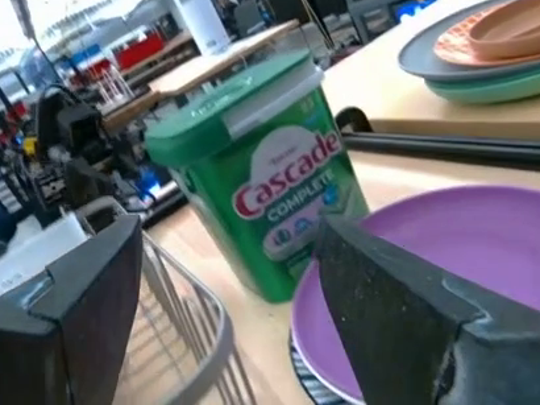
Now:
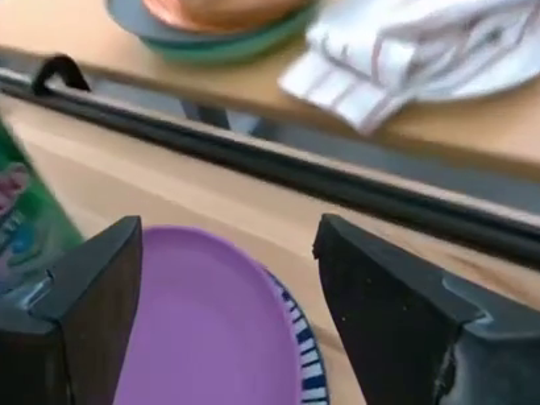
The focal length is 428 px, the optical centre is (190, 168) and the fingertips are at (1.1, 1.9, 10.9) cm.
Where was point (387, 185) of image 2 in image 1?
out of view
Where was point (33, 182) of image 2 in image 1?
[342, 151]
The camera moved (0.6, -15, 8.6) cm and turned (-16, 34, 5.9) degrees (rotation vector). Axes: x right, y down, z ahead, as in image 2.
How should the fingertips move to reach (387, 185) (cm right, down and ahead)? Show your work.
In image 1: out of view, so can't triangulate
Estimated depth ≈ 32.9 cm
Right of the camera ≈ 15.3 cm
Down from the camera ≈ 1.3 cm
From the fingertips = (right, down, depth) − fingertips = (15.3, 1.3, 32.9) − (1.1, 1.9, 10.9) = (14.2, -0.6, 22.0) cm
Between the fingers? no
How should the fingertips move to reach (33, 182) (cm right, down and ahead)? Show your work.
In image 1: (342, 151)
Lens distortion: small
With the camera's turn undone = (342, 151) rotated by (16, -34, -5.9) degrees = (70, 23)
Parallax in y = 23 − 182 = -159 px
Pixels from centre = 23 − 168 = -145 px
Depth = (focal length × move down − pixels from centre × move ahead) / parallax = (428 × (-15) − (-145) × 8.6) / (-159) = (-6420 − (-1247)) / (-159) = -5173 / (-159) = 32.5 cm
Right of the camera = (x − centre x) × depth / focal length = (33 − 190) × 32.5 / 428 = -11.9 cm
Down from the camera = (y − centre y) × depth / focal length = (182 − 168) × 32.5 / 428 = 1.1 cm
From the fingertips = (right, down, depth) − fingertips = (-11.9, 1.1, 32.5) − (1.1, 1.9, 10.9) = (-13.0, -0.8, 21.6) cm
Between the fingers? no
